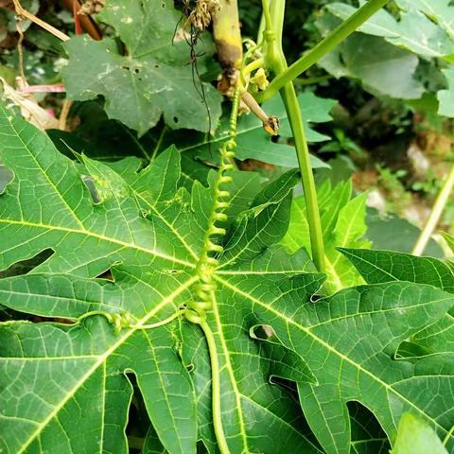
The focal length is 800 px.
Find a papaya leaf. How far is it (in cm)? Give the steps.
Pixel: (333, 231)
Opposite edges: (327, 180), (338, 289)
Size in the image = sqrt((338 - 327)**2 + (289 - 180)**2) = 110 px
Real size ~ 7.7 cm
Depth = focal length * real size / size in the image = 800 * 7.7 / 110 = 56.0 cm
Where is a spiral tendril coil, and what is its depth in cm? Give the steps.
Pixel: (213, 226)
Opposite edges: (198, 323), (237, 90)
Size in the image = sqrt((237 - 198)**2 + (323 - 90)**2) = 236 px
Real size ~ 13.6 cm
Depth = focal length * real size / size in the image = 800 * 13.6 / 236 = 46.1 cm
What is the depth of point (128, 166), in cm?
49.8
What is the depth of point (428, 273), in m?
0.462
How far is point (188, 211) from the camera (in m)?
0.476
